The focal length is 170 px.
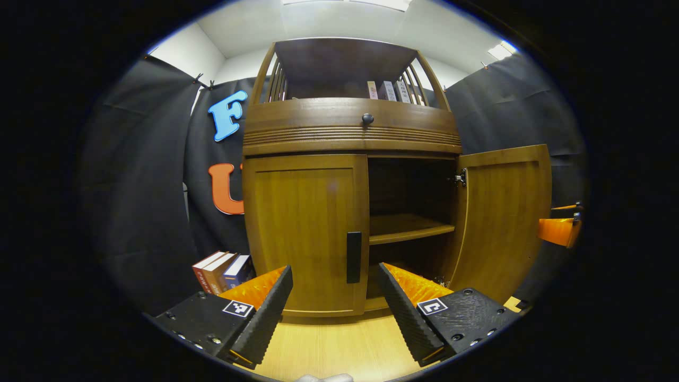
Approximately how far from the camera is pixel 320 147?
32.8 cm

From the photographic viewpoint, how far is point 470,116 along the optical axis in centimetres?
72.1

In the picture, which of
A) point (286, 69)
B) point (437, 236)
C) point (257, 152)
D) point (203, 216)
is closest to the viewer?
point (257, 152)

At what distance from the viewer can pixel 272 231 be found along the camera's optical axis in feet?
1.128

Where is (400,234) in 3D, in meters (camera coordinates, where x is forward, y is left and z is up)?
(0.379, -0.155, -0.110)

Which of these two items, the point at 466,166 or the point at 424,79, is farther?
the point at 424,79

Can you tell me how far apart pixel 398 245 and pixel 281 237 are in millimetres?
569

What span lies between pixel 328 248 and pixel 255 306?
0.932ft

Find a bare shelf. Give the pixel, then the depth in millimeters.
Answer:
(409,228), 418 millimeters

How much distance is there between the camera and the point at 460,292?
0.066 meters

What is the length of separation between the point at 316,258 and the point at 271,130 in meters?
0.331

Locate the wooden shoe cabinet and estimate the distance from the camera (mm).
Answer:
[350,132], 332 mm

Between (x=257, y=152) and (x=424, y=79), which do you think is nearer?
(x=257, y=152)

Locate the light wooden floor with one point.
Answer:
(339, 344)

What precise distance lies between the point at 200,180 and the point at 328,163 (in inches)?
31.02

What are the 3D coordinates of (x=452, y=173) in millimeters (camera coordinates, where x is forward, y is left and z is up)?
(387, -318, 64)

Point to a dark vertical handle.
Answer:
(354, 256)

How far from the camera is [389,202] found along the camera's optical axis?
71.4 centimetres

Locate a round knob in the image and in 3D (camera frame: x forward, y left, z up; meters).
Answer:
(367, 119), at (0.317, -0.064, 0.177)

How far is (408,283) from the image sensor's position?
10.3cm

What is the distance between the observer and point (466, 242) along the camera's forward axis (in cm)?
33.3

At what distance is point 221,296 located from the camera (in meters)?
0.074
